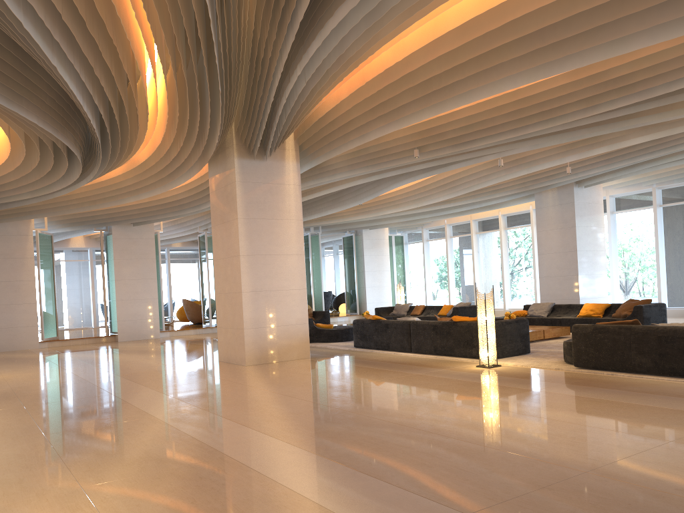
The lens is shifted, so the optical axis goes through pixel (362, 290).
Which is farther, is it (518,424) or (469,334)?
(469,334)

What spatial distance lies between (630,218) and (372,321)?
953 cm

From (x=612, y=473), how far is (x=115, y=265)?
17.0 m

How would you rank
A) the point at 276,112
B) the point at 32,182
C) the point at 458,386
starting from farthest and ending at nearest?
1. the point at 32,182
2. the point at 276,112
3. the point at 458,386

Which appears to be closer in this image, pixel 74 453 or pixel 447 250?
pixel 74 453

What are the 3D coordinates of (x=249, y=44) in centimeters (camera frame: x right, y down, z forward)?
(-128, -279, 670)

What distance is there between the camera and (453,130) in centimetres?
997

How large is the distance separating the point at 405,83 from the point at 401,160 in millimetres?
3423

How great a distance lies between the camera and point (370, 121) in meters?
8.99

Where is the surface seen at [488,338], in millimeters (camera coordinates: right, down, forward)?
(1760, 665, 8266)

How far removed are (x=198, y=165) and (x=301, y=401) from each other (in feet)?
19.9

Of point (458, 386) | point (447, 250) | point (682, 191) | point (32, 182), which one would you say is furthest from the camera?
point (447, 250)

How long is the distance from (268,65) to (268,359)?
5.13 metres

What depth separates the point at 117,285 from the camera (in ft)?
58.9

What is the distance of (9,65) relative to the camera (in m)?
6.54

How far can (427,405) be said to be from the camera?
19.3ft

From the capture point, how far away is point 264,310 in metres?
10.2

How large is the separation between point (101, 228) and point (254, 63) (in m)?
14.1

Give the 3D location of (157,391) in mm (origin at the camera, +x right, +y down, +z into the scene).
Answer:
(-2700, 1321, 7793)

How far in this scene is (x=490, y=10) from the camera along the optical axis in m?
6.21

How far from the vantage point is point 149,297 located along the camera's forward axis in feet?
60.6

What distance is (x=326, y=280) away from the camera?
30.7 metres

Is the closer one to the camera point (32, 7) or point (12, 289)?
point (32, 7)
